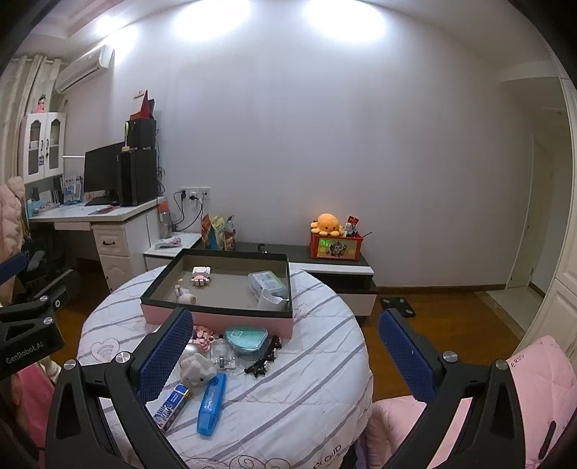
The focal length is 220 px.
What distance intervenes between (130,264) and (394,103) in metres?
2.066

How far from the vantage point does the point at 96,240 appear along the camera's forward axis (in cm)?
103.0

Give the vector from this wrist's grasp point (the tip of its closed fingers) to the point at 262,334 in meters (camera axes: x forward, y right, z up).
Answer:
(0.201, -0.035, -0.101)

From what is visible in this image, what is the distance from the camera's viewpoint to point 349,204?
150.6 centimetres

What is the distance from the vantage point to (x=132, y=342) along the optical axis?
295mm

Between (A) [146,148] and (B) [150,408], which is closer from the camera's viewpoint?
(B) [150,408]

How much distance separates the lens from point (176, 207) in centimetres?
150.2

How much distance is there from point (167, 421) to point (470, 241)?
240.8 centimetres

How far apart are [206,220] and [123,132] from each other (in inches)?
43.88

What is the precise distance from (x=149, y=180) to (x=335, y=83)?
1.439m

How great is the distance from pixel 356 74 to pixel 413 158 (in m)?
0.744

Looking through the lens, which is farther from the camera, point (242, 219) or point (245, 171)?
point (242, 219)

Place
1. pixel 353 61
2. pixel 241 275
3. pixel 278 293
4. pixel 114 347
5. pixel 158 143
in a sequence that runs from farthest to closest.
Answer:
pixel 158 143
pixel 353 61
pixel 241 275
pixel 278 293
pixel 114 347

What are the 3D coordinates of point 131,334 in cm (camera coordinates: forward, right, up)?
(30.9, -27.6, -15.8)

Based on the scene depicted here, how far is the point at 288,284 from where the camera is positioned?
444 millimetres

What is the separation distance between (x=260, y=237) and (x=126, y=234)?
3.005 ft

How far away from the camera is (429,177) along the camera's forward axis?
140.3cm

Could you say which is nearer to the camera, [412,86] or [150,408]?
[150,408]

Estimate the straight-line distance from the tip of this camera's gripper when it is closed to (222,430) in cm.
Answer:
20.9

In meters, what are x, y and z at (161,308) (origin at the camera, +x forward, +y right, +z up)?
(0.339, -0.217, -0.108)

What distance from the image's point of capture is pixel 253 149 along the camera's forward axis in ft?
4.513

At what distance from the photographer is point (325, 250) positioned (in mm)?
1401

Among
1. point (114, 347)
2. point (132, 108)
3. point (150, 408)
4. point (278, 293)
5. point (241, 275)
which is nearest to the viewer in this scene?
point (150, 408)

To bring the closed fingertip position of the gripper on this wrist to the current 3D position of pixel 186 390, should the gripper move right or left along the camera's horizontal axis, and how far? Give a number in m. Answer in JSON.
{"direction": "left", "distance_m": 0.130}

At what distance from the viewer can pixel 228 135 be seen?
52.60 inches

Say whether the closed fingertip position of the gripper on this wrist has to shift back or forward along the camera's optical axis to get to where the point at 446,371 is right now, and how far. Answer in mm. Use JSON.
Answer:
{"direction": "back", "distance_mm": 76}

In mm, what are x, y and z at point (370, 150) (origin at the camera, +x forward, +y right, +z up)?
(1361, 601, 670)
